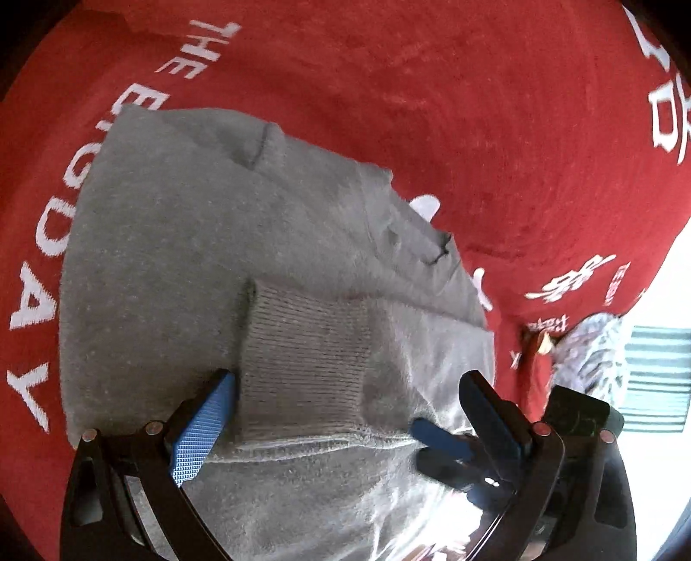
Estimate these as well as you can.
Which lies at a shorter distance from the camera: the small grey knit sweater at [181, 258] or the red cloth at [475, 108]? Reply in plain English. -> The nearer to the camera, of the small grey knit sweater at [181, 258] and the red cloth at [475, 108], is the small grey knit sweater.
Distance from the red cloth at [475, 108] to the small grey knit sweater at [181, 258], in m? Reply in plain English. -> Between the small grey knit sweater at [181, 258] and the red cloth at [475, 108], the distance is 0.19 metres.
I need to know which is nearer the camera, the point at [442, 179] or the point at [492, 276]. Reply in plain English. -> Looking at the point at [442, 179] and the point at [492, 276], the camera sits closer to the point at [442, 179].
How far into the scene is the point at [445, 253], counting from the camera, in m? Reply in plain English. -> The point at [445, 253] lies at roughly 0.29 metres from the camera.
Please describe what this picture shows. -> A grey knitted garment lies on a red fabric surface printed with white lettering, with the dark, blue-padded fingers of a gripper at the lower edge and a pale bundled fabric in the background.
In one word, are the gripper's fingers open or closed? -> Open
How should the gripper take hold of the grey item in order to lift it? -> Pinch a raised fold gently.
